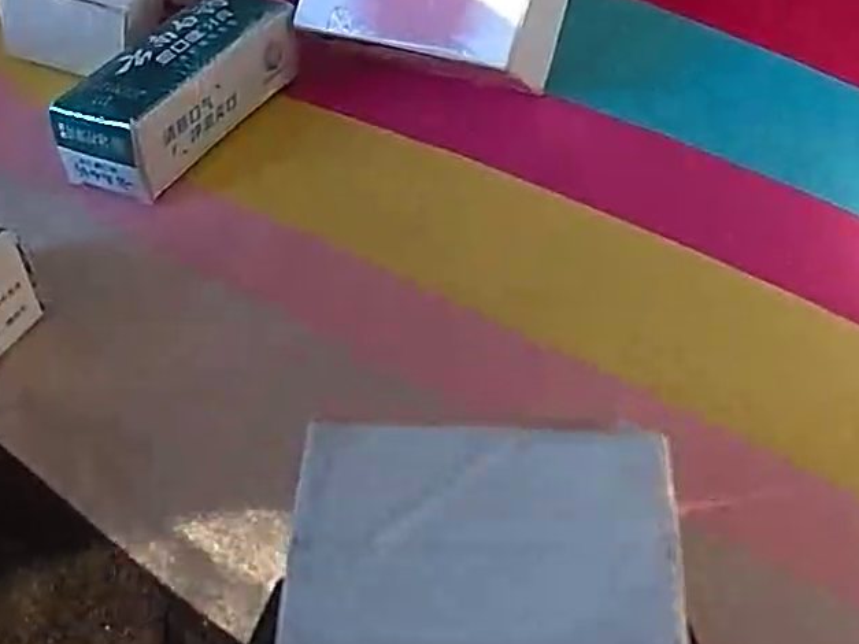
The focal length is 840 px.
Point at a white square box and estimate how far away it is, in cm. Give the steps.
Location: (484, 595)
Opposite edges: (284, 589), (683, 598)
Apparent size = √((683 − 284)² + (598 − 589)²) = 399 px
Real size ≈ 4.3 cm
Depth = focal length × real size ÷ apparent size = 840 × 4.3 ÷ 399 = 9.1 cm
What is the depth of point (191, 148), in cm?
19.6
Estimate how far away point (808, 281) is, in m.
0.181
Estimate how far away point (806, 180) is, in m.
0.206
